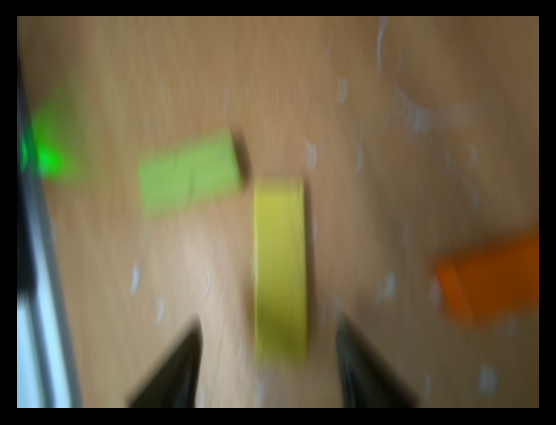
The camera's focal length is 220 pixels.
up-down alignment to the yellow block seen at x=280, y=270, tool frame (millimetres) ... 8 up
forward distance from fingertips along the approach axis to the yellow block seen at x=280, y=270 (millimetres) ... 30
